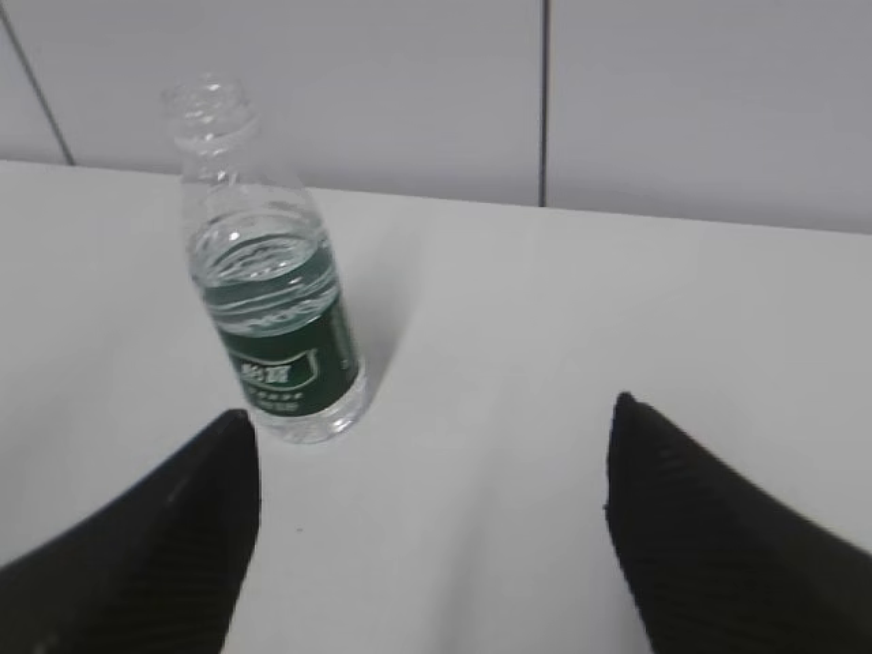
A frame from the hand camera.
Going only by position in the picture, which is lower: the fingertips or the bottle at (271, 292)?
the fingertips
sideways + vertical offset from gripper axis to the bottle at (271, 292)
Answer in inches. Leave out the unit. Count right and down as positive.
-2.4, 1.3
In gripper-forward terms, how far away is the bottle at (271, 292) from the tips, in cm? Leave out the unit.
14.7
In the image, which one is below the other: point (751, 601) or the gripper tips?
point (751, 601)
